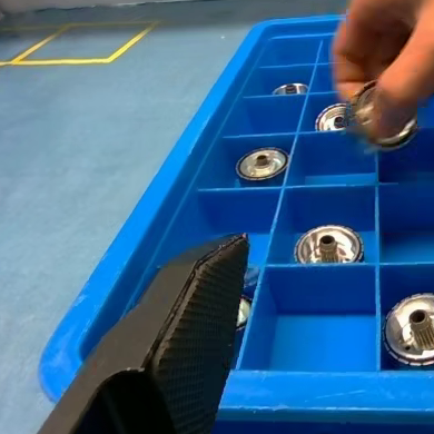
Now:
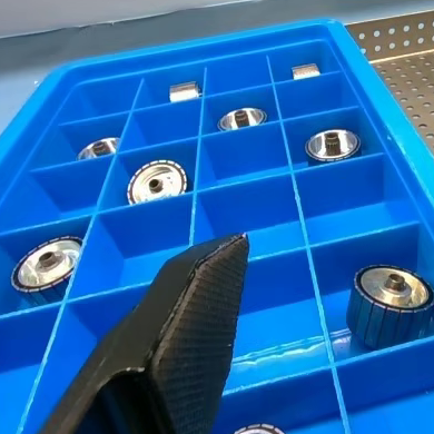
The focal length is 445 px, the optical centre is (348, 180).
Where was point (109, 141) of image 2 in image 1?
[297, 85]
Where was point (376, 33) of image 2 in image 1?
out of view
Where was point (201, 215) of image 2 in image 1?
hidden
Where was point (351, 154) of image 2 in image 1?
out of view
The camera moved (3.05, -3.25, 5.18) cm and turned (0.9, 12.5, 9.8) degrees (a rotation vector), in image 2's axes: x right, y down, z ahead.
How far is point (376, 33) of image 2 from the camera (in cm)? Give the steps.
In image 1: out of view, so can't triangulate
Depth ≈ 49.6 cm
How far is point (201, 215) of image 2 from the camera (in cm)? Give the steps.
In image 1: hidden, so can't triangulate
Depth ≈ 23.5 cm
